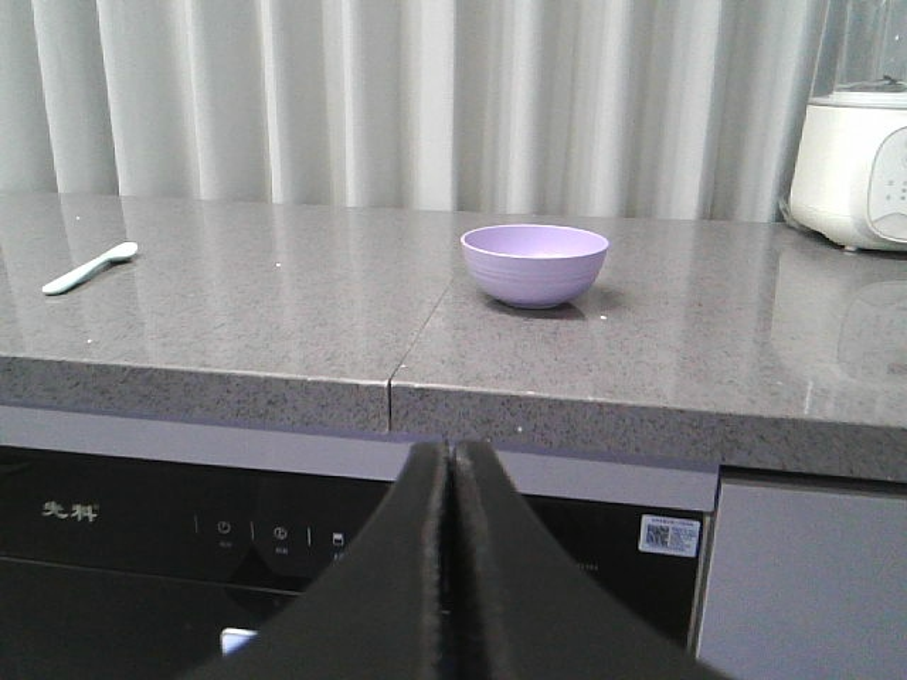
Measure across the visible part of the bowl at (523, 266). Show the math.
Physical span: about 11.4 cm
Edge pixels: (468, 266), (600, 266)
Span in pixels = 600 - 468 = 132 px
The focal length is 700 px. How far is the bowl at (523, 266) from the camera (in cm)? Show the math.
Depth = focal length * physical span / span in pixels = 700 * 11.4 / 132 = 60.5 cm
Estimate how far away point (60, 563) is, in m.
0.607
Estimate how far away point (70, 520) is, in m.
0.592
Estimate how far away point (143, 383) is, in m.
0.520
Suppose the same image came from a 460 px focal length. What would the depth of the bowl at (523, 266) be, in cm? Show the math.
Depth = focal length * physical span / span in pixels = 460 * 11.4 / 132 = 39.7 cm
